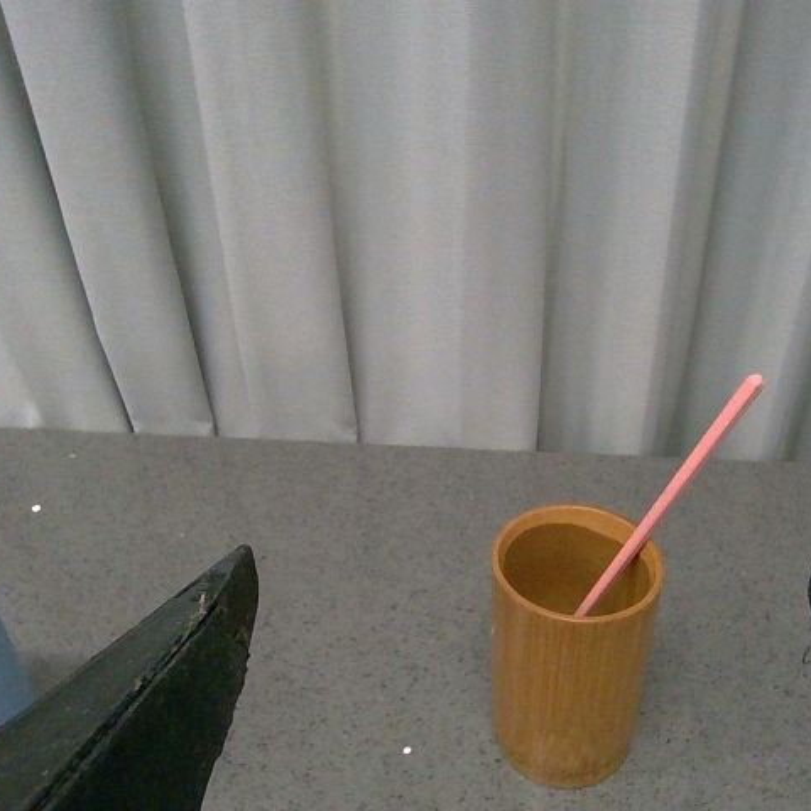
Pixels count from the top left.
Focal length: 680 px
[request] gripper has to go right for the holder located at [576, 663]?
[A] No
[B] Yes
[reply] B
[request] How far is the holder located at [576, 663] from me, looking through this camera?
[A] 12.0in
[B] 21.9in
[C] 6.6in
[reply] A
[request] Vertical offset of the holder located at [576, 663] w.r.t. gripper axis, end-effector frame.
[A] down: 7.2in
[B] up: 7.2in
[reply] A
